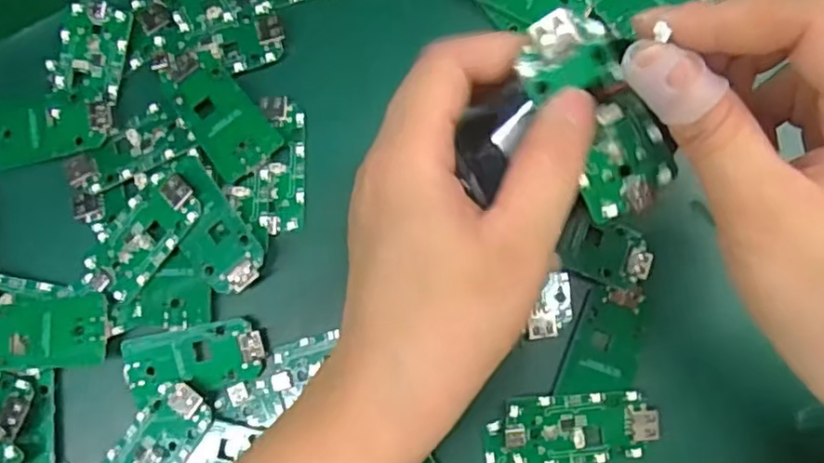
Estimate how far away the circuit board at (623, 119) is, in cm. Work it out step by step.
Opposite edges: (549, 12), (646, 207)
Actual span ≈ 6.7 cm
Span in pixels = √((646 − 549)² + (207 − 12)²) = 218 px
Focal length ≈ 660 px
Depth = focal length × actual span / span in pixels = 660 × 6.7 / 218 = 20.3 cm
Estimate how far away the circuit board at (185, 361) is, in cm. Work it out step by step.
Opposite edges: (123, 376), (265, 347)
Actual span ≈ 6.5 cm
Span in pixels = √((265 − 123)² + (376 − 347)²) = 145 px
Depth = focal length × actual span / span in pixels = 660 × 6.5 / 145 = 29.6 cm
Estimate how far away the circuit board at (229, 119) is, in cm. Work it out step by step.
Opposite edges: (176, 58), (258, 166)
Actual span ≈ 6.3 cm
Span in pixels = √((258 − 176)² + (166 − 58)²) = 136 px
Depth = focal length × actual span / span in pixels = 660 × 6.3 / 136 = 30.6 cm
